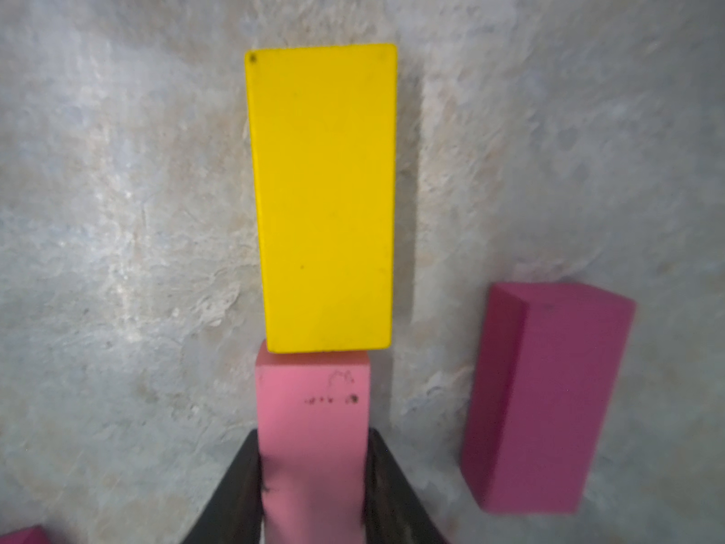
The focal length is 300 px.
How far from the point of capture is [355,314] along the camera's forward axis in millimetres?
72

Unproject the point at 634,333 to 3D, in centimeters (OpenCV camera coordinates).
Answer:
(8.3, 1.8, 10.9)

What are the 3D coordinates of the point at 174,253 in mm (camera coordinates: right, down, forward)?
(-52, -5, 77)

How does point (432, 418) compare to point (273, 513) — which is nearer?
point (273, 513)

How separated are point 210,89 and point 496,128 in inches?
2.89

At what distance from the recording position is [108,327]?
0.078 m

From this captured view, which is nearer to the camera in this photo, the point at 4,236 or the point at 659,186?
the point at 4,236

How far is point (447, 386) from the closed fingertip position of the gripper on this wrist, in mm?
43

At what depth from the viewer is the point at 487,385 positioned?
0.306ft

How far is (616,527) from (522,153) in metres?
0.134

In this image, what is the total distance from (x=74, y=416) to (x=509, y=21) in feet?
0.516

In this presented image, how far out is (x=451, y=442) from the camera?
107 millimetres

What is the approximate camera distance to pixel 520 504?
0.314ft

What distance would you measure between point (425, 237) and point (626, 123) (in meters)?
0.059

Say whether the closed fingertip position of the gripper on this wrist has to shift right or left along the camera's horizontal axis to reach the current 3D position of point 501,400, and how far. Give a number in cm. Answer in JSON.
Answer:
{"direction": "right", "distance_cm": 5.0}

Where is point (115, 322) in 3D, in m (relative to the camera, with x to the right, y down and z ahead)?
(-0.071, 0.014, 0.078)

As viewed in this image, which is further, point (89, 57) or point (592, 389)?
point (592, 389)

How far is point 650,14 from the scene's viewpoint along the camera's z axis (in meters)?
0.086

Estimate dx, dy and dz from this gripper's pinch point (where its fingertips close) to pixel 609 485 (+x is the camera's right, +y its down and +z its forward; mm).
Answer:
(100, 20, 29)

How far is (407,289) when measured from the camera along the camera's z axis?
90mm

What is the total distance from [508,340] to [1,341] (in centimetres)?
14.1

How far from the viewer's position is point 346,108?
0.203ft

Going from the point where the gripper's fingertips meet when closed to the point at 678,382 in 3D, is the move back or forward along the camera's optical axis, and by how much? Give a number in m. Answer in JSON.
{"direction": "forward", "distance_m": 0.023}

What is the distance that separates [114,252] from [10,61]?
0.046 m

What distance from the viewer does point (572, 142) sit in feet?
0.296
